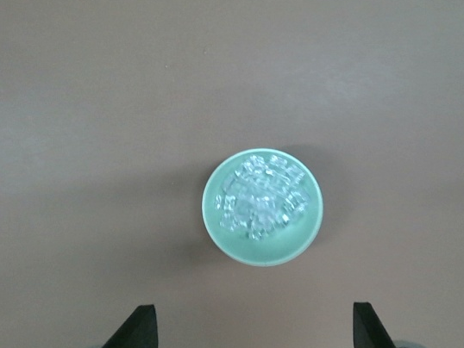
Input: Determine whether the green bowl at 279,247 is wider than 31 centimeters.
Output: no
